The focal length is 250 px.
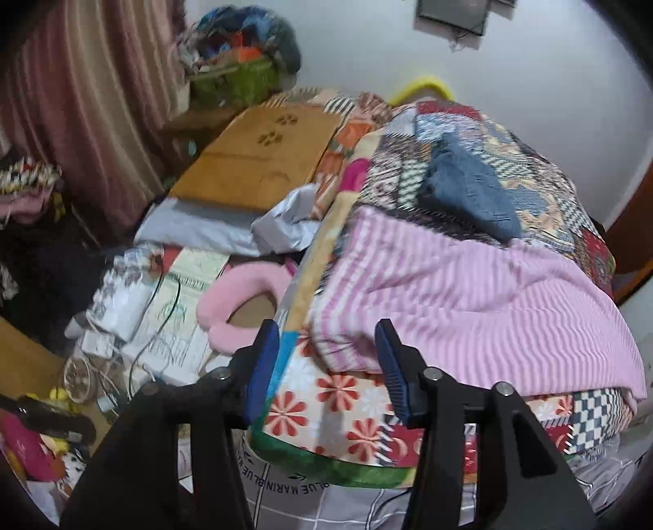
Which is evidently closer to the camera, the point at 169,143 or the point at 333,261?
the point at 333,261

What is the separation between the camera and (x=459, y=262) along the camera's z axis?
0.28 m

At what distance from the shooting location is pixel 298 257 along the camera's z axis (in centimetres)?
49.2

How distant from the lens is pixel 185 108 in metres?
1.16

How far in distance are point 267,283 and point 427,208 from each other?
33.5 cm

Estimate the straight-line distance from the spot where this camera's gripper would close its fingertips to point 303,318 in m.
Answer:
0.11

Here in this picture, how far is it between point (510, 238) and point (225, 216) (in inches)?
23.82

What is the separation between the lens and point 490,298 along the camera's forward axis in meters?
0.27

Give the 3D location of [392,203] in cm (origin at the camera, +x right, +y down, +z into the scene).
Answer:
(12.4, -11.3, 45.1)

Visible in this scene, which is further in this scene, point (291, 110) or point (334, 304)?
point (291, 110)

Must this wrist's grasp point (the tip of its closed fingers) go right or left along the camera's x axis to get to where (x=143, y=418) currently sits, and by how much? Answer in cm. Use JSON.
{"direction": "left", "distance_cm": 5.6}

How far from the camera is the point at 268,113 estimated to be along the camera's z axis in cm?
75.7

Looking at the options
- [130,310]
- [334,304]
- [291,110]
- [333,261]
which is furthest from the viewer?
[291,110]

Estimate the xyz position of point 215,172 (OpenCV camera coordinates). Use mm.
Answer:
(-280, -229, 559)

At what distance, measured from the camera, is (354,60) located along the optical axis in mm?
1204

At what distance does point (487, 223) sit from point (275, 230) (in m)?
0.39

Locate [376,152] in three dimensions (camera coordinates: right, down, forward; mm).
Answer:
(128, -282, 581)

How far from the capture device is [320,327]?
20.8cm

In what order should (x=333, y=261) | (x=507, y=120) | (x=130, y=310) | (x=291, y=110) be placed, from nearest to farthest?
(x=333, y=261) < (x=130, y=310) < (x=291, y=110) < (x=507, y=120)

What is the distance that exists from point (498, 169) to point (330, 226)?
0.57 m

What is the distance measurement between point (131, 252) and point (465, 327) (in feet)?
2.42

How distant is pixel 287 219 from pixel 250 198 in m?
0.12

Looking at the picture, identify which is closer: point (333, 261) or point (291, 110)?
point (333, 261)

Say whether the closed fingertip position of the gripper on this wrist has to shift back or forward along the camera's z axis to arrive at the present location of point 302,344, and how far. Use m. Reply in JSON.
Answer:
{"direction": "forward", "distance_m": 0.079}

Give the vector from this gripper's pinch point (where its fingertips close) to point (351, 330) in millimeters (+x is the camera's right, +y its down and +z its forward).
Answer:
(21, 21, 75)

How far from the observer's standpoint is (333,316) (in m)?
0.22

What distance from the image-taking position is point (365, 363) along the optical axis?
0.671 feet
